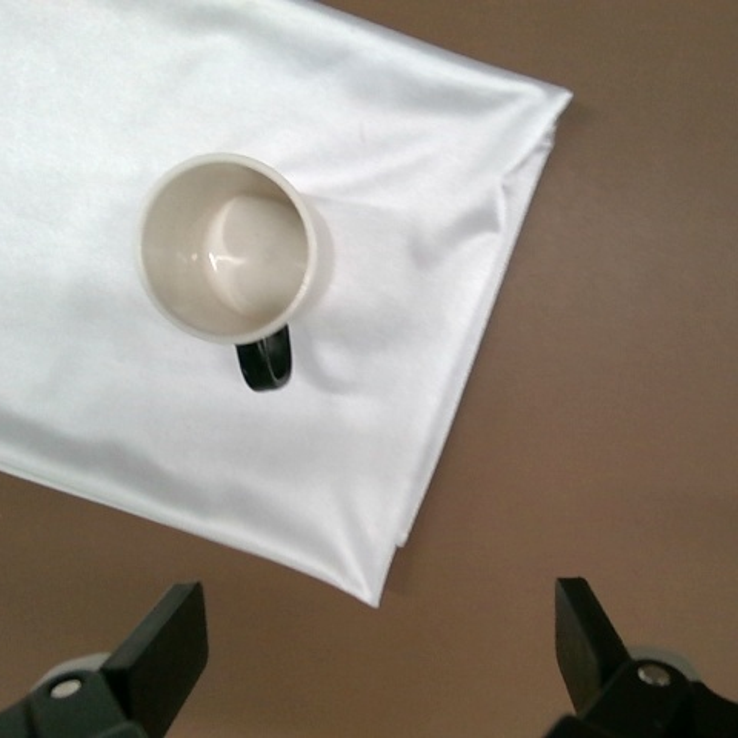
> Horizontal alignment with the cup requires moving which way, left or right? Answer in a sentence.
To grasp the cup, the jaws have to slide left.
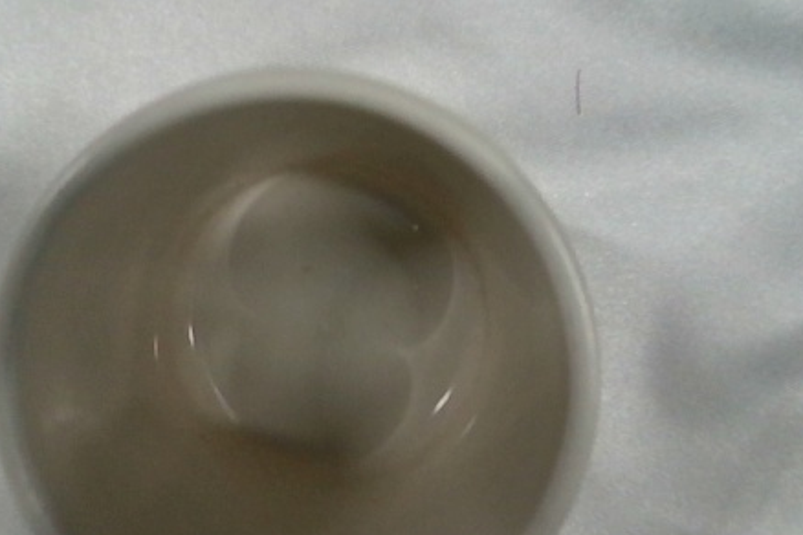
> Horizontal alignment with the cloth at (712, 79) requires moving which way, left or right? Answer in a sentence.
To grasp the cloth, the jaws have to slide right.
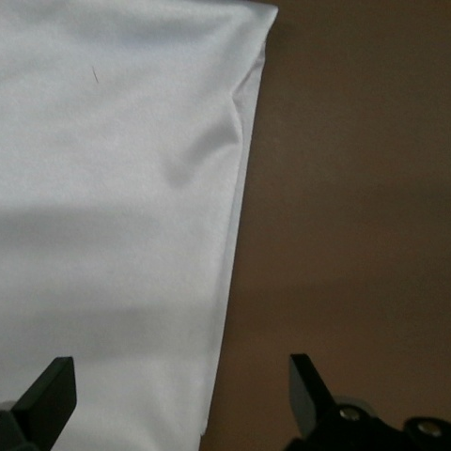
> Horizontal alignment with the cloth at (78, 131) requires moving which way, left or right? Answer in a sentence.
To grasp the cloth, the jaws have to slide left.
